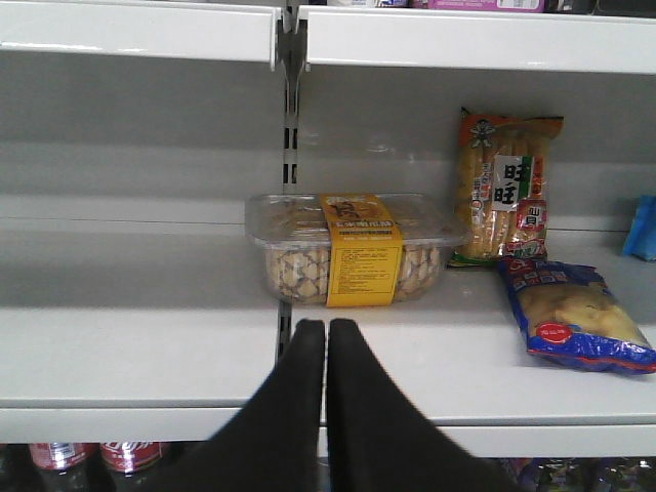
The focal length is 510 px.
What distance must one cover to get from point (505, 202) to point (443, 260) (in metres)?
0.141

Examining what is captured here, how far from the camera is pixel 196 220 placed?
0.731 m

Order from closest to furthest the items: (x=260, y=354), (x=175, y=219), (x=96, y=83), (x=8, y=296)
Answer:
1. (x=260, y=354)
2. (x=8, y=296)
3. (x=96, y=83)
4. (x=175, y=219)

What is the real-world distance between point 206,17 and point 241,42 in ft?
0.085

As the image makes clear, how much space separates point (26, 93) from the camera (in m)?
0.647

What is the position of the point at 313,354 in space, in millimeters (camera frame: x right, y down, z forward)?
(-3, 23, 96)

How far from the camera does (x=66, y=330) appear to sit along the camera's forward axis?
20.03 inches

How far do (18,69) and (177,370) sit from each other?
17.86 inches

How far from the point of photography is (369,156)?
703 millimetres

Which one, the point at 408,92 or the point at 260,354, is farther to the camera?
the point at 408,92

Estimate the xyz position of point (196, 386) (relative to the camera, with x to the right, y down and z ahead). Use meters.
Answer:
(-0.118, 0.134, 0.440)

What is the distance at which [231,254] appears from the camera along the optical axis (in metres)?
0.678

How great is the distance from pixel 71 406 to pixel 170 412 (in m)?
0.084

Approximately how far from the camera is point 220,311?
0.553 m

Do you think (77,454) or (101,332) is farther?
(77,454)

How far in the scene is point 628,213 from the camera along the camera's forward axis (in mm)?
758

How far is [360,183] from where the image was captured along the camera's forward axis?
2.356ft

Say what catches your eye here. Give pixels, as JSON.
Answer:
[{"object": "clear biscuit tray", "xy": [354, 246]}]
